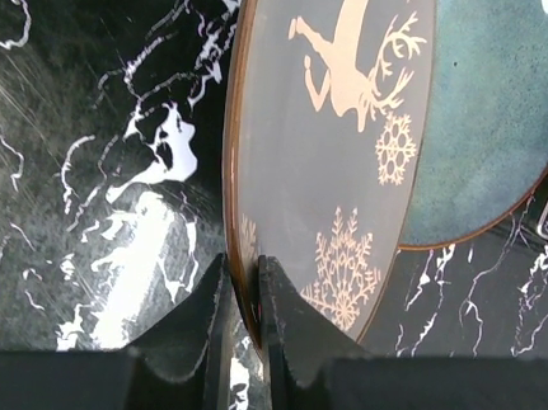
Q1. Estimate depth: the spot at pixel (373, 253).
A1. 9.2 in

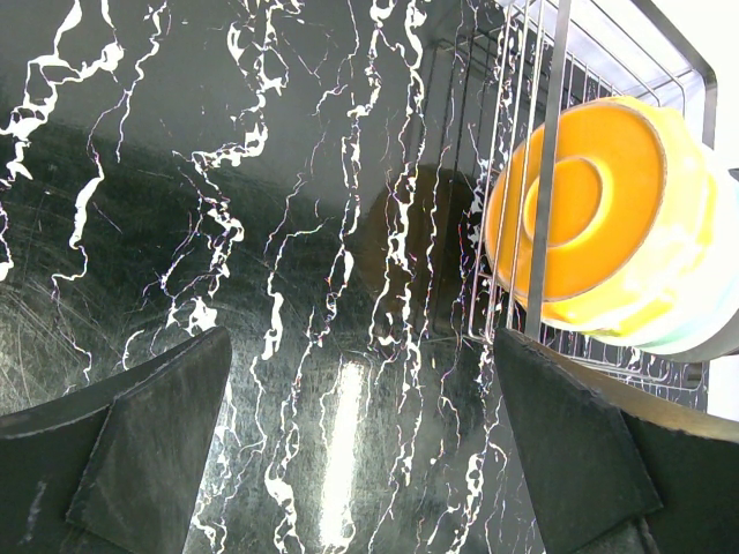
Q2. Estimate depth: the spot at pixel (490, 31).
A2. 19.7 in

